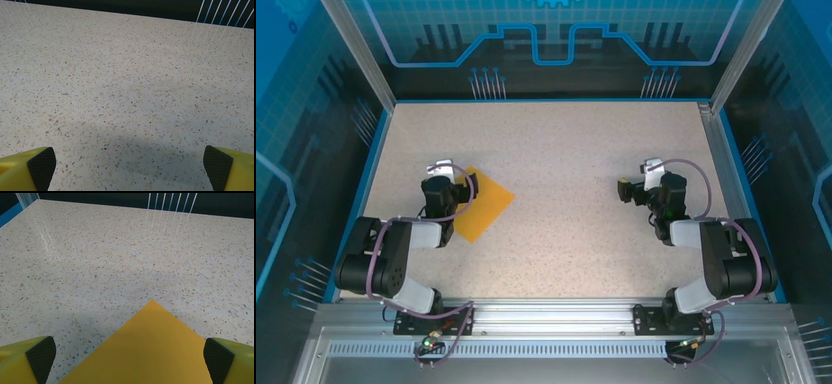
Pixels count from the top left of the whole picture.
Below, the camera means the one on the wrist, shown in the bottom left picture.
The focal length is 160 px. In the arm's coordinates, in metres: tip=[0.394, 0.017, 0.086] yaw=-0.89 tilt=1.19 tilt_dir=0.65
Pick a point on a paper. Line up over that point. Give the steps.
Paper: at (155, 340)
Going straight down, the gripper lands at: (125, 374)
Gap right in the image: about 0.033 m
Gap up in the image: about 0.035 m
Image right, in the arm's axes = (cos(yaw), sin(yaw)) = (cos(-0.89), sin(-0.89)) = (0.629, -0.777)
Image up, in the arm's axes = (-sin(yaw), cos(yaw)) = (0.777, 0.629)
Move = gap right * image right + gap up * image up = 0.033 * (0.629, -0.777) + 0.035 * (0.777, 0.629) = (0.048, -0.004) m
Target = tip + move = (0.394, 0.017) + (0.048, -0.004) = (0.442, 0.013) m
Distance to move = sqrt(0.048^2 + (-0.004)^2) = 0.048 m
Lined up before moving (within 0.02 m)? 0.048 >= 0.02, so no
